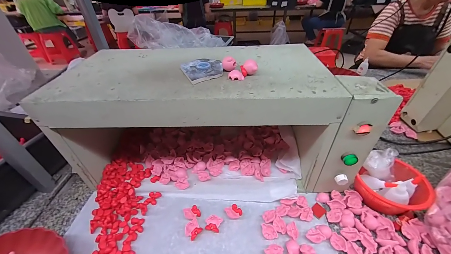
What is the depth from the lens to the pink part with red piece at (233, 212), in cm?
46.3
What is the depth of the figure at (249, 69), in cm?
38.4
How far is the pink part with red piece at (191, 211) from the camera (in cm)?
46.3
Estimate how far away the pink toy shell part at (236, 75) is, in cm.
38.1
